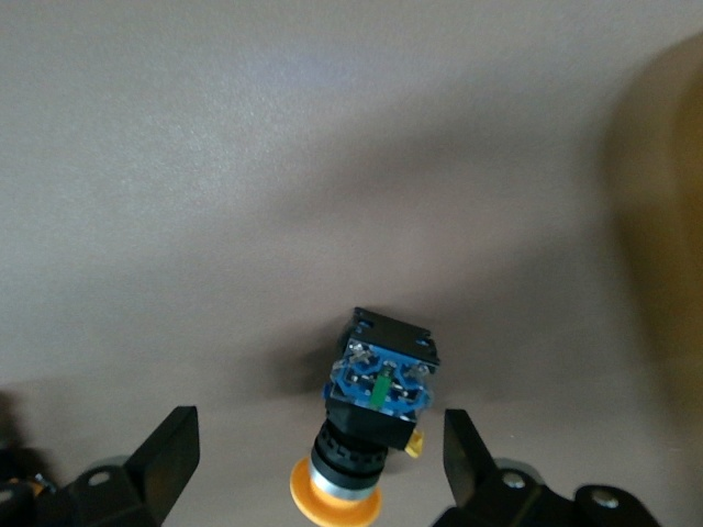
How far is the yellow tray @ (670, 220) from where the picture was taken (millimetres)?

Around 150 mm.

What's the as-the-crow-flies distance from the yellow button @ (376, 413) to pixel (345, 73) (millimetres)?

Best guess: 120 mm.

If you measured straight from pixel (75, 43) to the yellow tray @ (670, 220) with a ruler, what would you get (millimetres)?

Roughly 221 mm.

